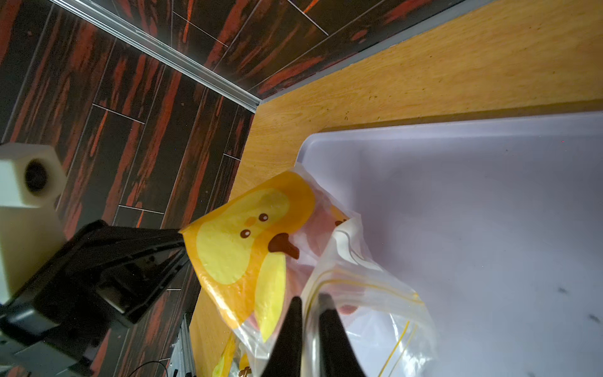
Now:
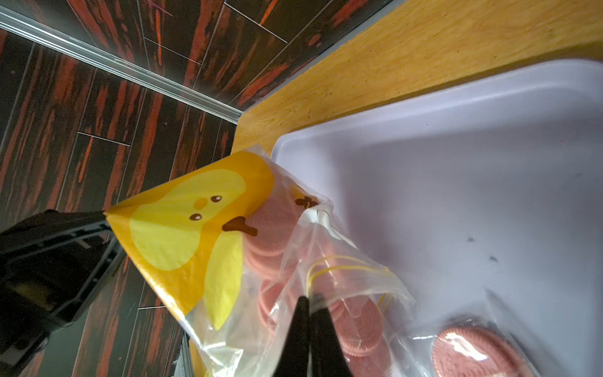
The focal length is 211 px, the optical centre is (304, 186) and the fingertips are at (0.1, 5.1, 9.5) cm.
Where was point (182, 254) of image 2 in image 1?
[236, 270]
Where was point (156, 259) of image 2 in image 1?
[216, 273]
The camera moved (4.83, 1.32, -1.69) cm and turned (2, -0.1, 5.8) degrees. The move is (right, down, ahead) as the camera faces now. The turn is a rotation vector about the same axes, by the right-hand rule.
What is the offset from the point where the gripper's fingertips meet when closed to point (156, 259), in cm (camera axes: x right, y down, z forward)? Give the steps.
Match in image 1: (216, 273)
Lens distortion: small
Without the rotation = (216, 273) rotated by (-2, 0.1, -5.8) degrees = (225, 290)
Parallax in x = 225 - 156 = 69 px
Pixels from centre = 225 - 304 = -79 px
Depth = (focal length * move right - pixels from centre * move ahead) / parallax = (211 * 4.83 - (-79) * (-1.69)) / 69 = (1019.13 - 133.51) / 69 = 885.62 / 69 = 12.8 cm
Right of the camera ~ -9.1 cm
Down from the camera ~ 4.1 cm
Offset = (right, down, depth) - fingertips = (-9.1, 4.1, 12.8) - (0.1, 5.1, 9.5) = (-9.2, -1.0, 3.3) cm
Is that point where the fingertips would close? no
